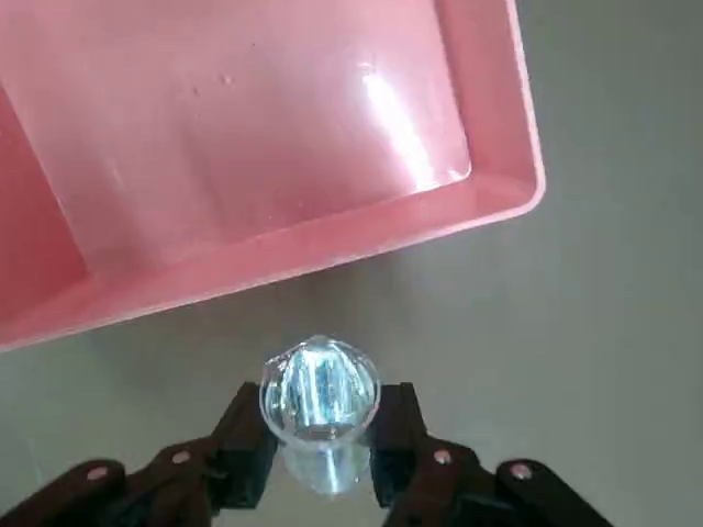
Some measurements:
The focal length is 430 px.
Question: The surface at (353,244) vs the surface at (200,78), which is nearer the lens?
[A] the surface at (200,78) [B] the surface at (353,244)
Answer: [B]

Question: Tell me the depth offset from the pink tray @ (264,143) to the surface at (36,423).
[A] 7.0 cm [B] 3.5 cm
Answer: [A]

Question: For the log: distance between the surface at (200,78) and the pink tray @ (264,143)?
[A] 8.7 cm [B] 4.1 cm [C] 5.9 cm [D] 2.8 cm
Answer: [C]

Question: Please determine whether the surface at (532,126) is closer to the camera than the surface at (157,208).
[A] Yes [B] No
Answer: [A]

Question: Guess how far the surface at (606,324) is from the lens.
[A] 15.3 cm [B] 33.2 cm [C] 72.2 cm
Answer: [B]

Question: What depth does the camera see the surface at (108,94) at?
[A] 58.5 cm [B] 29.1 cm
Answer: [B]

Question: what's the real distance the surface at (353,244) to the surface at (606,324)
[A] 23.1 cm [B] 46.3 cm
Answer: [A]

